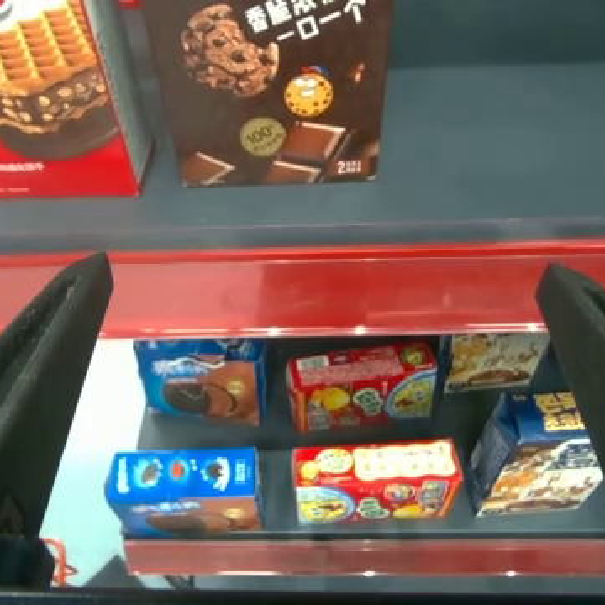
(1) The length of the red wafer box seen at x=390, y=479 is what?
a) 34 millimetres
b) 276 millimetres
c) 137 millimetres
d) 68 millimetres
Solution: c
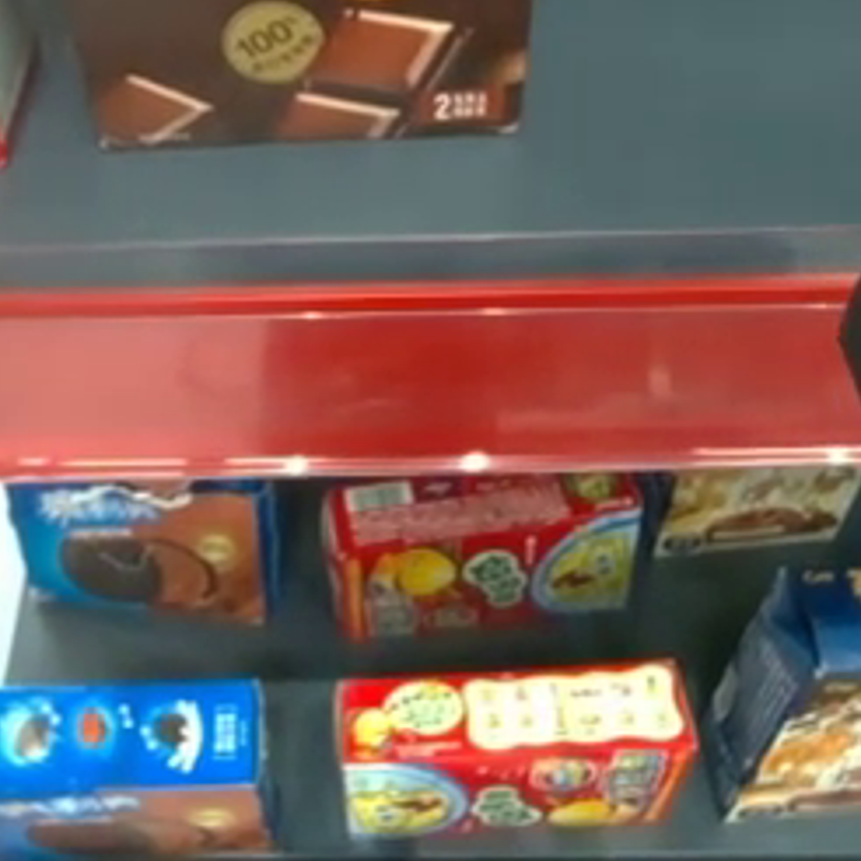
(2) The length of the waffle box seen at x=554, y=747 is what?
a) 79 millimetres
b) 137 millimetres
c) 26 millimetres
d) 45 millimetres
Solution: b
